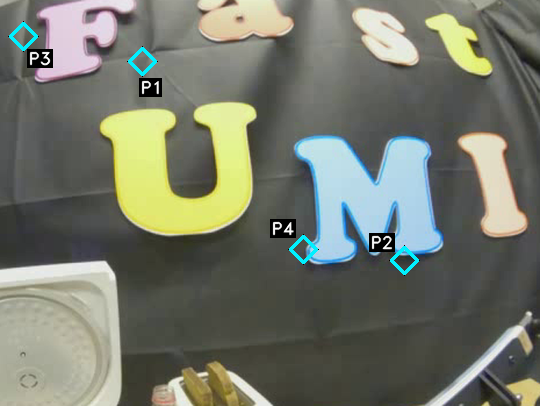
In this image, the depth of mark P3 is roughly 32.8 in.
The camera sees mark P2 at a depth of 34.6 in.
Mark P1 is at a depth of 34.2 in.
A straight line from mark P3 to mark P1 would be 15.9 in long.
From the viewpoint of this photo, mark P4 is 33.3 in away.
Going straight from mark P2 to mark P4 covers 10.6 in.
